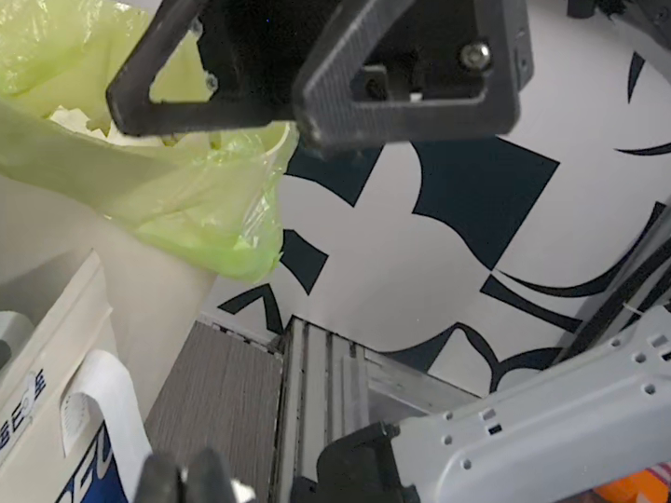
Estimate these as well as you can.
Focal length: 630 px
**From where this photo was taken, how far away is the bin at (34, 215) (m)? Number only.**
0.33

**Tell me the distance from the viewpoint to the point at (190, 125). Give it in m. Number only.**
0.21

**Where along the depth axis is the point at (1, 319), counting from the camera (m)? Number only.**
0.29

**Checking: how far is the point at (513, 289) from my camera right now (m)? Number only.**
0.78

